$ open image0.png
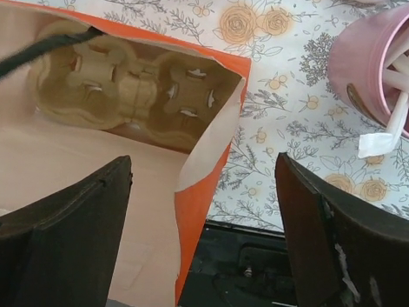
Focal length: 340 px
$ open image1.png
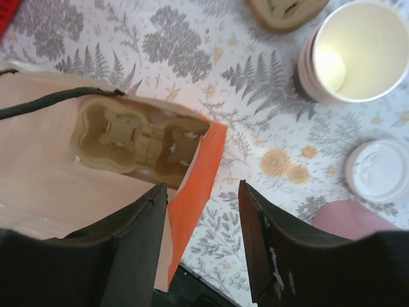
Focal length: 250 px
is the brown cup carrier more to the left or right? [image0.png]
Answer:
left
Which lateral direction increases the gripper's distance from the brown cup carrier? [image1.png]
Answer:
left
